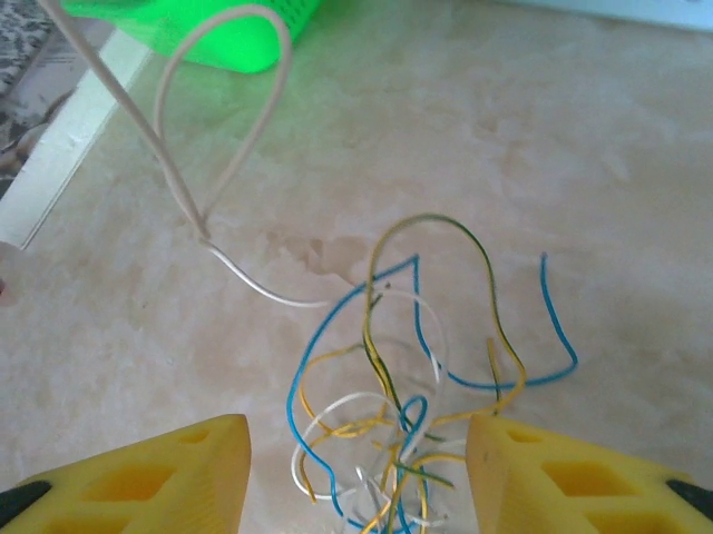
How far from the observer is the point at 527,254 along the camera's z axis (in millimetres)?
198

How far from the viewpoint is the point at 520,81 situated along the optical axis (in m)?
0.24

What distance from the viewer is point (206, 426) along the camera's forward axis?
3.28 inches

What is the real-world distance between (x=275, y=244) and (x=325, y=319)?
0.07 meters

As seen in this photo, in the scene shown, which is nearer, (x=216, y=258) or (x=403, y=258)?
(x=403, y=258)

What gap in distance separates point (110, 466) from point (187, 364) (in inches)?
8.31

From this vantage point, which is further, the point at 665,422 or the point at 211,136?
the point at 211,136

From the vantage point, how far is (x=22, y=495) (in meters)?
0.06

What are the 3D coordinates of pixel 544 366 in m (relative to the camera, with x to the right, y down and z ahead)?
(0.076, 0.038, 0.177)

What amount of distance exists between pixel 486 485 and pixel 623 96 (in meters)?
0.20

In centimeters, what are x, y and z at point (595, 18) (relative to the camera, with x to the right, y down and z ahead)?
(12.6, -13.4, 23.0)

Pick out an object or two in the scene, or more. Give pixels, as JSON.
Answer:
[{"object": "cables", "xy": [412, 389]}]

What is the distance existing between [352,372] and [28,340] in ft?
1.02

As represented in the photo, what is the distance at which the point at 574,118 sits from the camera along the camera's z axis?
213 millimetres

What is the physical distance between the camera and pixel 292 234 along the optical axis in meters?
0.27

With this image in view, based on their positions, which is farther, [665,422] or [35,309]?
[35,309]

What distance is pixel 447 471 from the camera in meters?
0.18

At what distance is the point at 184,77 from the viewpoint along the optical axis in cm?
41.8
